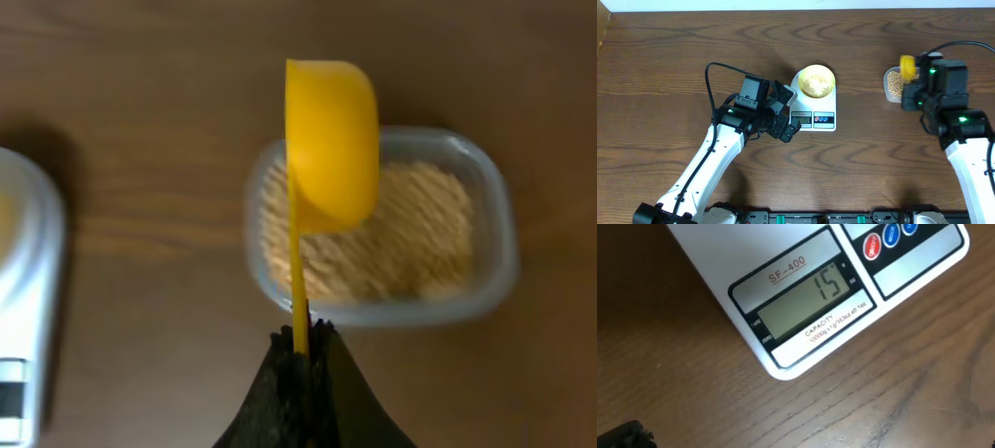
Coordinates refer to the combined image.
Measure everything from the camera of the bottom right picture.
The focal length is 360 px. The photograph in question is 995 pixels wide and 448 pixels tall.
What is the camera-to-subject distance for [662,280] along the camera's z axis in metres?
0.208

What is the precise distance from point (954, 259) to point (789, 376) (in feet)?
0.412

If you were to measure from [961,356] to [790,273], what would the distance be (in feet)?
0.423

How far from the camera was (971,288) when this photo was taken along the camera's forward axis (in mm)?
235

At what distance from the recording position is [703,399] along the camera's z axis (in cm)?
21.1

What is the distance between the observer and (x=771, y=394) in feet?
0.711

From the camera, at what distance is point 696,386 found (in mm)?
211

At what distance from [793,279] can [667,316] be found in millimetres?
75

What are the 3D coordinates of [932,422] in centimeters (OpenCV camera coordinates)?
(8.9, 5.6, 23.1)

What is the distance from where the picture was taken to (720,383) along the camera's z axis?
21.3 cm

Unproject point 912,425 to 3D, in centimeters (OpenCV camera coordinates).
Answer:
(7.5, 5.8, 22.9)

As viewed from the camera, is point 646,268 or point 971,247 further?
point 971,247

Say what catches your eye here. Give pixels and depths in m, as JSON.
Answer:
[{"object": "display", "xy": [800, 297], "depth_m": 0.200}]

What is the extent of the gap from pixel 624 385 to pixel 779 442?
9.2 cm

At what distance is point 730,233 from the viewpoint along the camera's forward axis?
19.1cm

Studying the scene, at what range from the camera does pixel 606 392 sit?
204 mm

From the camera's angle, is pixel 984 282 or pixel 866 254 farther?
pixel 984 282
